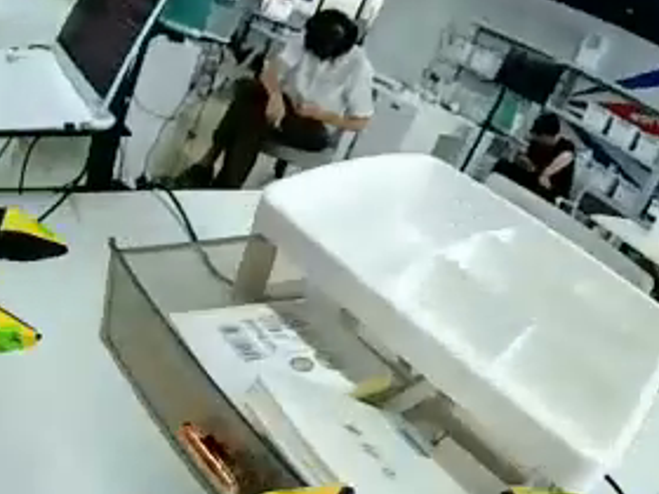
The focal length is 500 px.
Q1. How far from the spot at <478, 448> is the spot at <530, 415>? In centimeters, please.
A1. 3.3 cm

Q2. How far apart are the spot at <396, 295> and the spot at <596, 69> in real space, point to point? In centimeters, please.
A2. 539.1 cm

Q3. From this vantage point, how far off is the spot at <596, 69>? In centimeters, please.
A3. 446.3 cm

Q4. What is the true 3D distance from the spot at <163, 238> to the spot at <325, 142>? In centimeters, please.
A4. 198.9 cm

